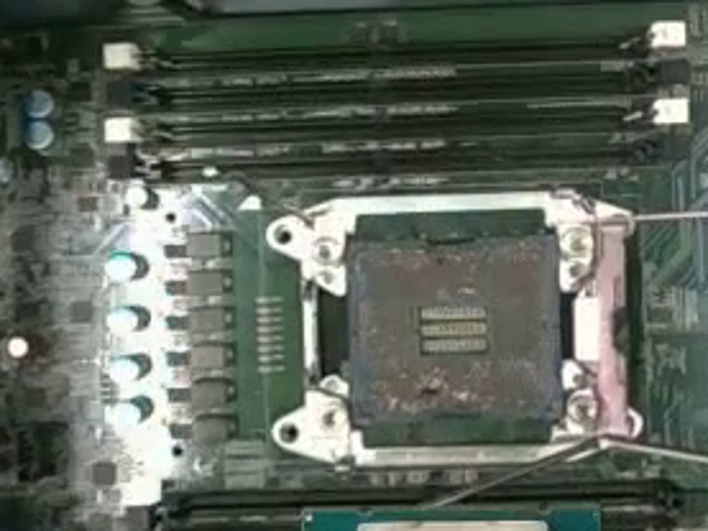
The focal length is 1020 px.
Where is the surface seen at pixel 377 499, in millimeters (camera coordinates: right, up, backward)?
(7, -66, -288)

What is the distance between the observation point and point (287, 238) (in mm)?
290

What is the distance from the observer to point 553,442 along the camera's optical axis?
0.930ft

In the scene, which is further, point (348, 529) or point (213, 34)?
point (213, 34)

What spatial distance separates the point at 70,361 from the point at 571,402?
0.467 feet

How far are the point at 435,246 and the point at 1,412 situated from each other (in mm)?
134

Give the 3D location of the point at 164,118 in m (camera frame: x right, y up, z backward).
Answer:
(-0.053, 0.042, -0.287)

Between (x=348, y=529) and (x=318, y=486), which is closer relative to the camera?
(x=348, y=529)

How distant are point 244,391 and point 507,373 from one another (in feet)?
0.244

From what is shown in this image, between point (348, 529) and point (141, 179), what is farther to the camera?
point (141, 179)

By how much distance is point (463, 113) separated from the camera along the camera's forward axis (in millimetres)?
284

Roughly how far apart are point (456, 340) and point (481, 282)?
18 millimetres

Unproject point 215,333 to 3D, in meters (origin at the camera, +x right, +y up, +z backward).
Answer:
(-0.039, -0.019, -0.288)

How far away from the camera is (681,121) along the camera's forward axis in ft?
0.870

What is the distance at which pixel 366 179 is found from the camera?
28.8cm

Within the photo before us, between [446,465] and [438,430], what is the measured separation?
0.034 ft

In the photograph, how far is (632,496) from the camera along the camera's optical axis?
0.918 ft

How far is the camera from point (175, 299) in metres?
0.292

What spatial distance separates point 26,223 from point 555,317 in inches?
6.04

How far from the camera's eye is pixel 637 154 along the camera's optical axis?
27.6 cm

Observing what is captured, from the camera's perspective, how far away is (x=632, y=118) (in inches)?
10.88
